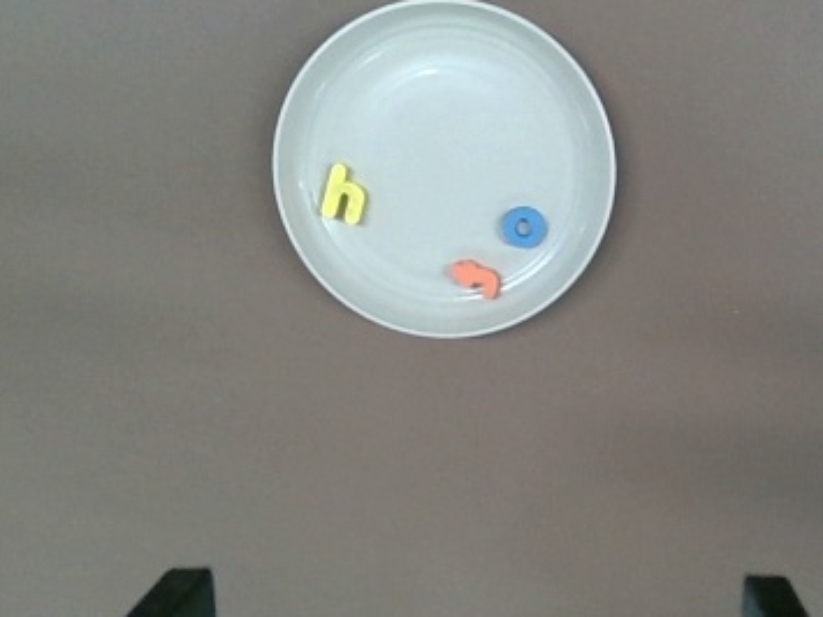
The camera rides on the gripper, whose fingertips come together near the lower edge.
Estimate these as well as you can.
**Where's the plate seen at (443, 161) relative to you, gripper frame, all three ways?**
1.8 inches left, 3.1 inches up, 15.3 inches forward.

